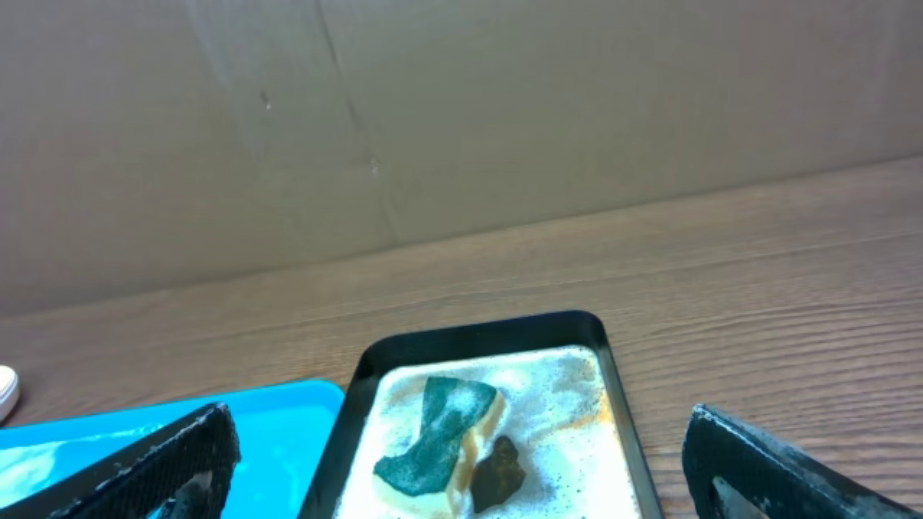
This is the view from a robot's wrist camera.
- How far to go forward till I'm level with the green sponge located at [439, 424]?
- 152 millimetres.
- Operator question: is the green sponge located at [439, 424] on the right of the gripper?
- No.
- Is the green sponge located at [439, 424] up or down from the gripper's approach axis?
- Down.
